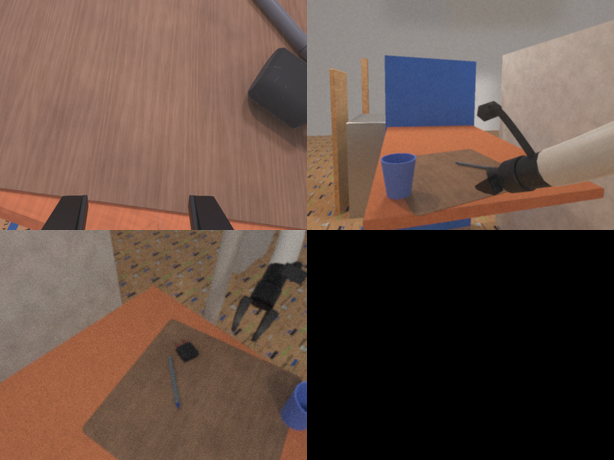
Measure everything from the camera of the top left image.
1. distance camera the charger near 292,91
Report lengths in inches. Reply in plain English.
From where the picture was taken, the charger near 292,91 is about 8.9 in away.
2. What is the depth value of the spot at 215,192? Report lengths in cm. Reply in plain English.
The z-distance from the camera to the spot at 215,192 is 21.1 cm.
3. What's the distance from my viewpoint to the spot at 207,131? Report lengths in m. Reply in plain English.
The spot at 207,131 sits 0.226 m from the camera.
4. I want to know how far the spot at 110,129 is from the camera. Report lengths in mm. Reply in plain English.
Measured from the camera, the spot at 110,129 is 211 mm away.
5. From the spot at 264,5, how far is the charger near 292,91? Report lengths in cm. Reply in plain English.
The spot at 264,5 and the charger near 292,91 are 8.6 cm apart.
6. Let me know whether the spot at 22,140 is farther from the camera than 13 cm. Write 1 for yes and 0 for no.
1
